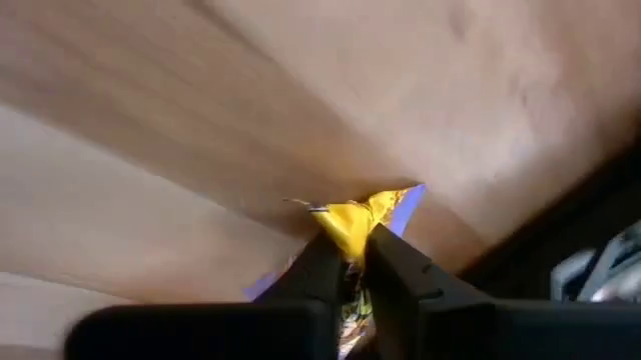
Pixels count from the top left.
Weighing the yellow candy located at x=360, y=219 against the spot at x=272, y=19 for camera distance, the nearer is the spot at x=272, y=19.
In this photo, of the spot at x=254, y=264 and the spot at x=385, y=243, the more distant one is the spot at x=254, y=264.
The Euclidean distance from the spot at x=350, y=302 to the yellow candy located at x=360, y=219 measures 1.0 inches.
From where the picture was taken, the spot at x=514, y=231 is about 5.8 inches away.
